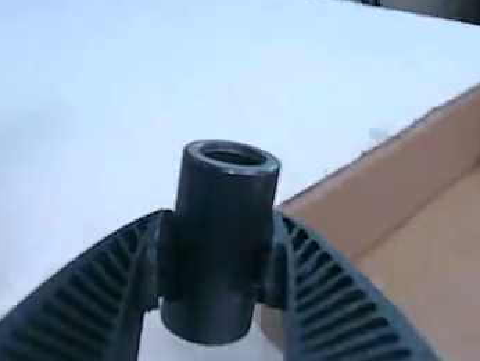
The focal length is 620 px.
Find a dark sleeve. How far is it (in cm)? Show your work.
Position in the image: (228, 192)
Endpoints: (210, 345), (222, 140)
Size in the image = sqrt((222 - 210)**2 + (345 - 140)**2) = 205 px
Actual size ~ 3.9 cm
Distance from the camera = focal length * actual size / size in the image = 620 * 3.9 / 205 = 11.8 cm
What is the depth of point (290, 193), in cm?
26.9
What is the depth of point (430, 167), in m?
0.256
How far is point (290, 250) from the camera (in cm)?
11.1
